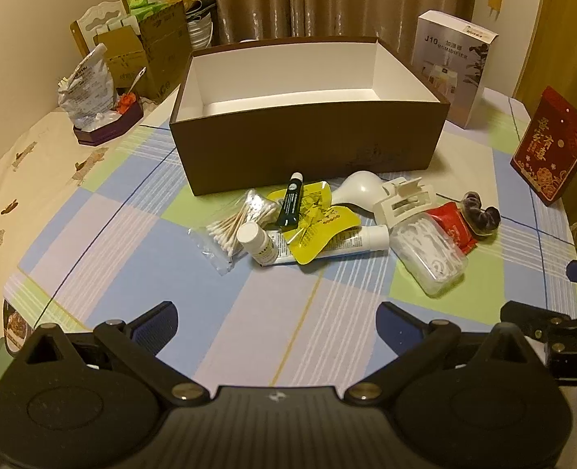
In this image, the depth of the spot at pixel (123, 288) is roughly 310 millimetres.
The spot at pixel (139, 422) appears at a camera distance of 47 millimetres.
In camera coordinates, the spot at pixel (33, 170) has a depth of 894 millimetres.
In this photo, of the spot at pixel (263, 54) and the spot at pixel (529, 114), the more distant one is the spot at pixel (529, 114).
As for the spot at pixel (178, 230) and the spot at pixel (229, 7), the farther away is the spot at pixel (229, 7).
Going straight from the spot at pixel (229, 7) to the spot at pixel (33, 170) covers 1204 millimetres.
